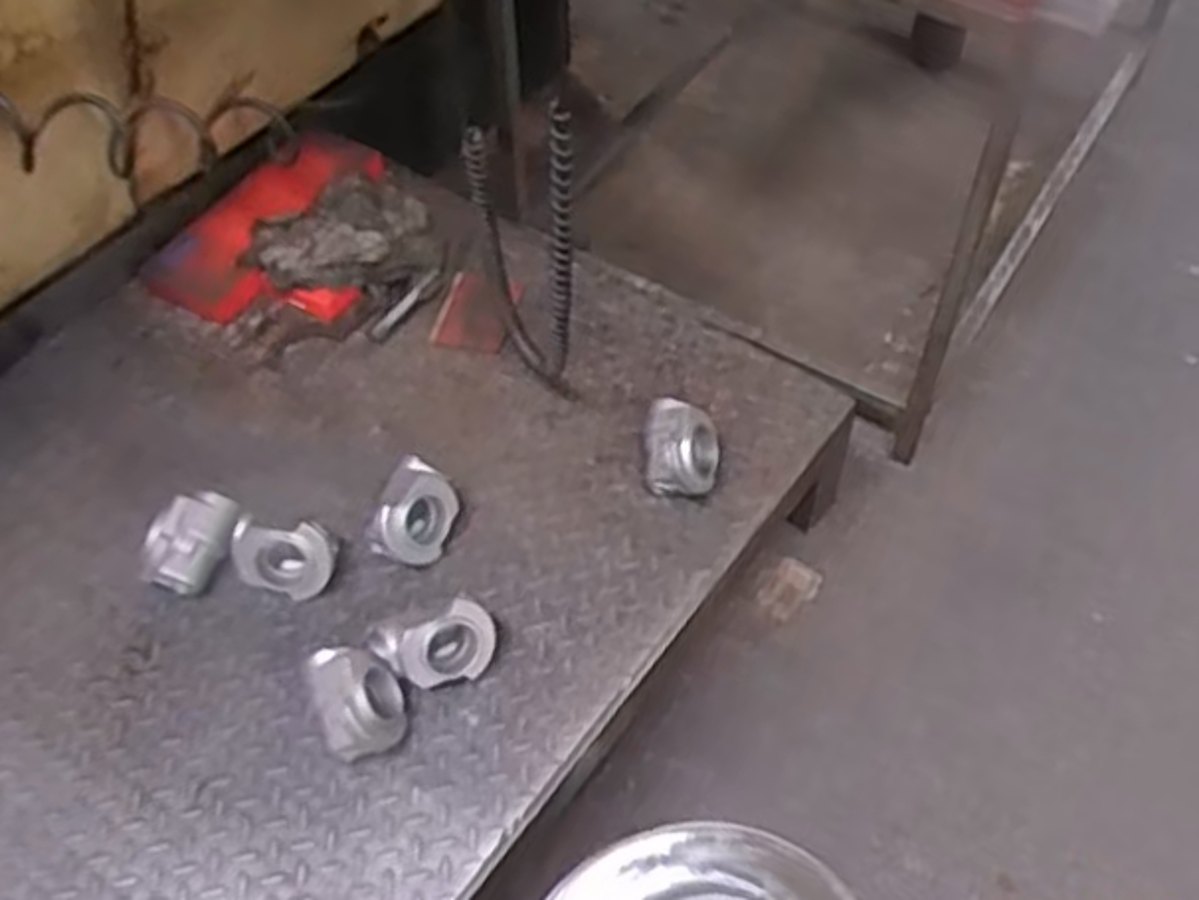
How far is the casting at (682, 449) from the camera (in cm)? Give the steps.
Edge pixels: (678, 399), (678, 498)
Actual size ≈ 12.4 cm
Size in the image = 498 − 399 = 99 px
Focal length ≈ 1190 px
Distance from the camera = focal length × actual size ÷ size in the image = 1190 × 12.4 ÷ 99 = 149.1 cm
